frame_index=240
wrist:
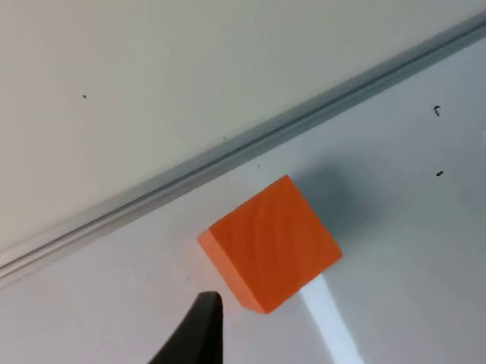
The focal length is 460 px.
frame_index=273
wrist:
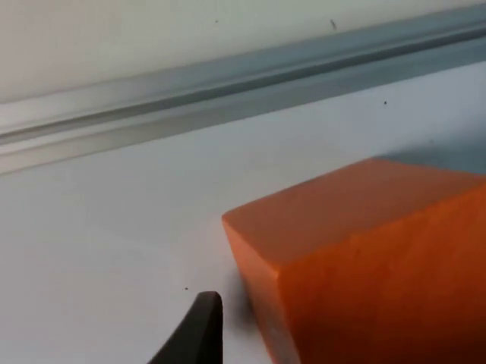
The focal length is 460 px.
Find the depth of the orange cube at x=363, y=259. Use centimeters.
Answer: about 9.0 cm
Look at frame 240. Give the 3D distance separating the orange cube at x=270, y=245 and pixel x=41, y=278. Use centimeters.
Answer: about 12.2 cm
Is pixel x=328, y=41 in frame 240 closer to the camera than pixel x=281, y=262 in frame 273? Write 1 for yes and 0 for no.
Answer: 0
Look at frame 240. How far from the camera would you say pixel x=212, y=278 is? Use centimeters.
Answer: about 26.6 cm
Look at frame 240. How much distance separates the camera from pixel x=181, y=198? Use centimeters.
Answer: about 27.1 cm
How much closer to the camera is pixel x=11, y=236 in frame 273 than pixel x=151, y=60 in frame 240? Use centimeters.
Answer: 16.3 cm
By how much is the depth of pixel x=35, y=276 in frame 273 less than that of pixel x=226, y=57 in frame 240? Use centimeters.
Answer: 17.2 cm
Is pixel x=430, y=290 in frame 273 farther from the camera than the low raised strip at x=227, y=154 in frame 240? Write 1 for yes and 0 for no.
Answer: 0
